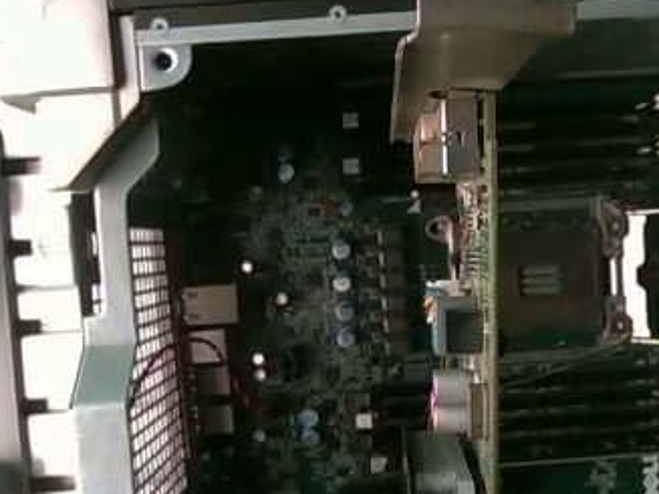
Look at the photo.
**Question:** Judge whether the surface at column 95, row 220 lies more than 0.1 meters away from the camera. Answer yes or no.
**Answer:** Yes

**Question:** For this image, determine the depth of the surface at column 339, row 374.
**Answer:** 0.375 meters

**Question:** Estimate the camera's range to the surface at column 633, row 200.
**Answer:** 0.363 meters

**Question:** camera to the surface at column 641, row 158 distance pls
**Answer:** 0.360 meters

